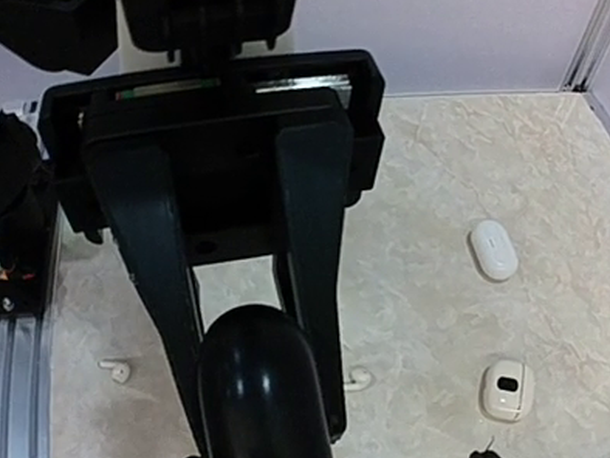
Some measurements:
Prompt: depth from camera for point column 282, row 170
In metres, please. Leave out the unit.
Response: 0.13

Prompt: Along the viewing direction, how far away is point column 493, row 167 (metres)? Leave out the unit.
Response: 0.60

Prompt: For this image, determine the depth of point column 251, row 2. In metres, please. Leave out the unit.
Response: 0.10

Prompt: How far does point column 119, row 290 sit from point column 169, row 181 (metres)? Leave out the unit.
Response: 0.39

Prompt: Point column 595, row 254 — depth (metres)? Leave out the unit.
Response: 0.53

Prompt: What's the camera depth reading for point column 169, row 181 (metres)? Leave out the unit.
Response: 0.12

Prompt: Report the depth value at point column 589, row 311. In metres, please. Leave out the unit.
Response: 0.48

